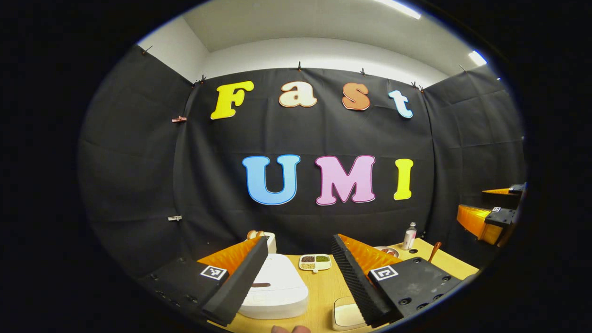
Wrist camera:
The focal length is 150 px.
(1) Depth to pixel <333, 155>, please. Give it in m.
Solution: It's roughly 0.821 m from the lens.
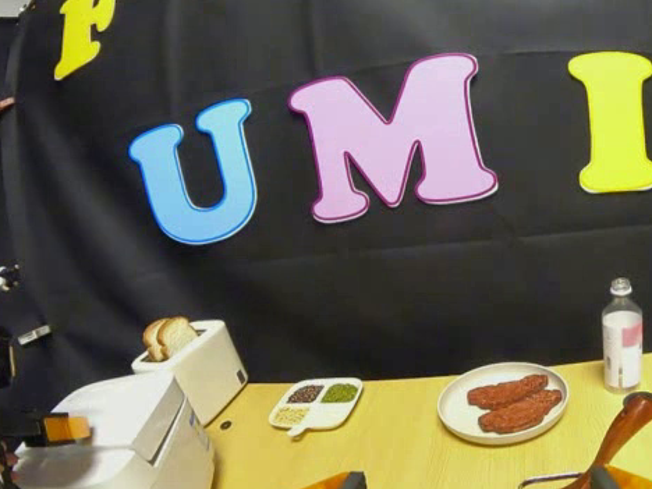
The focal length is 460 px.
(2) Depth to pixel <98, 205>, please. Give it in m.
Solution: It's roughly 0.981 m from the lens.
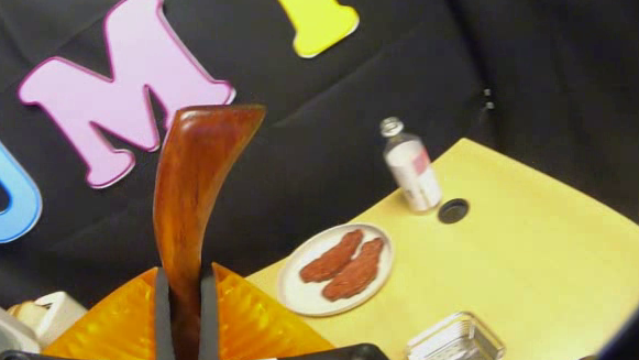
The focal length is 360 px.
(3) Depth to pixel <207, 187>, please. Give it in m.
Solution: It's roughly 0.105 m from the lens.
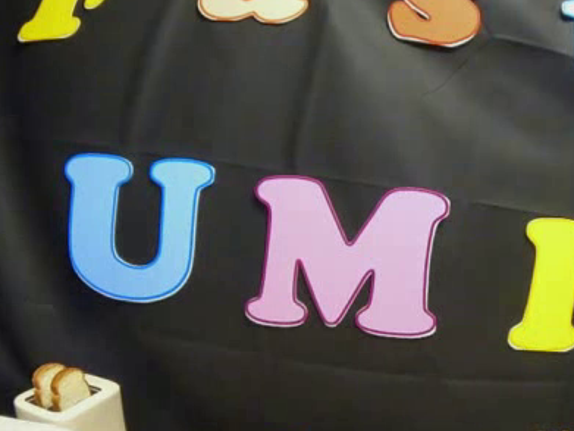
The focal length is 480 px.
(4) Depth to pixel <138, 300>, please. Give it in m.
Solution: It's roughly 0.892 m from the lens.
